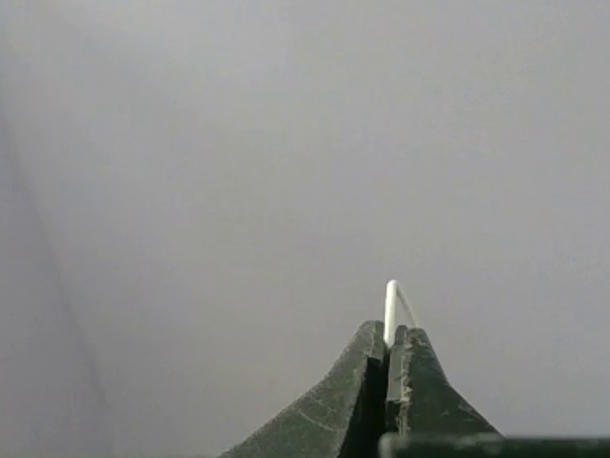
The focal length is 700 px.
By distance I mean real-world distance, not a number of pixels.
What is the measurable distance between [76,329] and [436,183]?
0.639 metres

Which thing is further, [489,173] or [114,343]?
[114,343]

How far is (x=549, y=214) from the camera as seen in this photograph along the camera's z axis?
0.680 m

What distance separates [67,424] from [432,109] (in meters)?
0.741

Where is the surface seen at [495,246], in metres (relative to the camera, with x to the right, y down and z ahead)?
(0.203, 0.019, 0.723)

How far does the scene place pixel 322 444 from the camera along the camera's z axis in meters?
0.085

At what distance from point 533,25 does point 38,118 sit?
0.668 m

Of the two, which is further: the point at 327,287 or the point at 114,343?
the point at 114,343

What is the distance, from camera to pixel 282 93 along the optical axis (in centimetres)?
79.0

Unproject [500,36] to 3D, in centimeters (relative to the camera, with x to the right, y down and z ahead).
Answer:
(18.4, -18.0, 64.2)

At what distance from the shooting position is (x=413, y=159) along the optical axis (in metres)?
0.737

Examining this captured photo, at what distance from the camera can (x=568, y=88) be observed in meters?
0.627

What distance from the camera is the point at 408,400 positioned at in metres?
0.098

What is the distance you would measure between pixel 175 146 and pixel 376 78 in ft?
0.948

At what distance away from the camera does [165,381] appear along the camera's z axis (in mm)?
1060

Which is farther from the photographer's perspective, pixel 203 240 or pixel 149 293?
pixel 149 293

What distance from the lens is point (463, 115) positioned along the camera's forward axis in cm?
69.1
